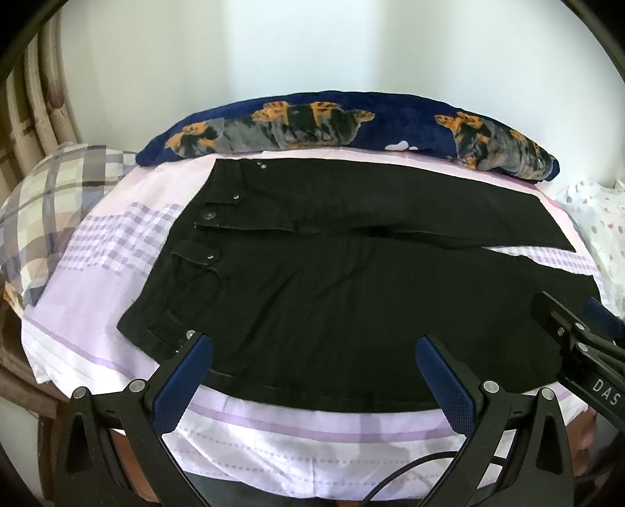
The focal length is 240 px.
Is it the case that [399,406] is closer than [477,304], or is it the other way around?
[399,406]

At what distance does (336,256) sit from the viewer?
0.872ft

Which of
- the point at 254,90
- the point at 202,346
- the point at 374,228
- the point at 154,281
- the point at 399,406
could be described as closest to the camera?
the point at 202,346

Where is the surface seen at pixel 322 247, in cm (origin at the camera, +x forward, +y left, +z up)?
(27.3, -1.0, 1.9)

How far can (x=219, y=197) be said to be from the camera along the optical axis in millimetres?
321

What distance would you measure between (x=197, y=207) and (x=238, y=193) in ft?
0.218

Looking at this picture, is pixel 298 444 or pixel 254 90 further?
pixel 254 90

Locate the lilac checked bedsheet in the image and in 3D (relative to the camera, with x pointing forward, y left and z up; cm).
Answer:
(113, 242), at (27.3, 30.6, 3.2)

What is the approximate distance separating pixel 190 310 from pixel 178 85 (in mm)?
622

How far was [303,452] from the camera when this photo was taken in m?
0.147

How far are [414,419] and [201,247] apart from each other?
0.284 metres

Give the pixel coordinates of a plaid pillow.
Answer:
[51, 195]

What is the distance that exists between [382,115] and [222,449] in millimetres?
549

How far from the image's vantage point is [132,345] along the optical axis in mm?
188

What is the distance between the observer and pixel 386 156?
0.443 metres

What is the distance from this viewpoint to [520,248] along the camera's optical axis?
0.290 meters

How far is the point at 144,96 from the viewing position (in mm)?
441

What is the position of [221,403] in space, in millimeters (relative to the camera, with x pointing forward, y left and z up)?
(169, 78, -119)

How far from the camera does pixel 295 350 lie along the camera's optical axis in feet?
0.661

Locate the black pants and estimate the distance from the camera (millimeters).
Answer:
(351, 281), 247 millimeters
